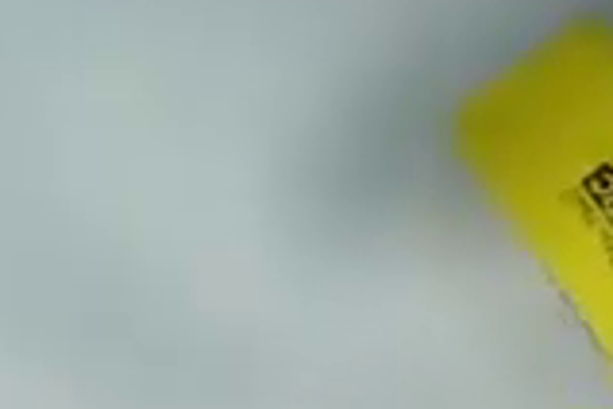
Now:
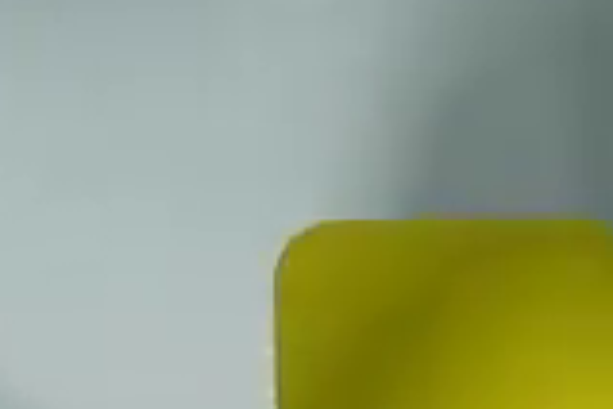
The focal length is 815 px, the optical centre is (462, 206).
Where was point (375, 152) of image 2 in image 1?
out of view
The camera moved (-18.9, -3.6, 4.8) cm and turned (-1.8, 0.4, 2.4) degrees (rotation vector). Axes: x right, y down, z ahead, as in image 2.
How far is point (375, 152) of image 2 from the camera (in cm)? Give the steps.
In image 1: out of view, so can't triangulate
Depth ≈ 18.3 cm
